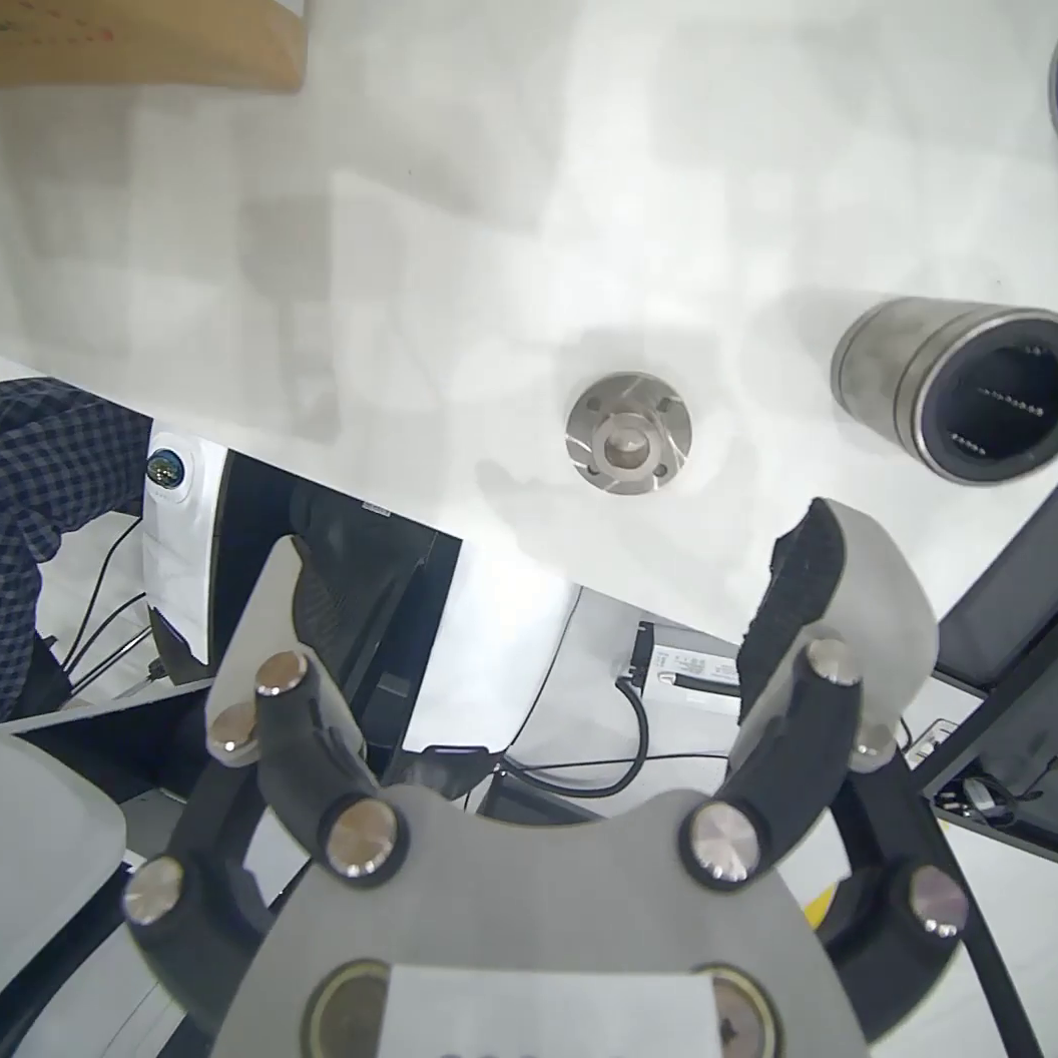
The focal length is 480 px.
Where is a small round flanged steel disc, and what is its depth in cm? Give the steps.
Pixel: (631, 424)
Endpoints: (567, 433), (691, 433)
Apparent size = 691 - 567 = 124 px
Real size ≈ 5.6 cm
Distance from the camera = focal length × real size / apparent size = 480 × 5.6 / 124 = 21.7 cm
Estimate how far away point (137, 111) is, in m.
0.194
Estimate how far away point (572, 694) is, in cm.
106.2
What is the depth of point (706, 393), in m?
0.207
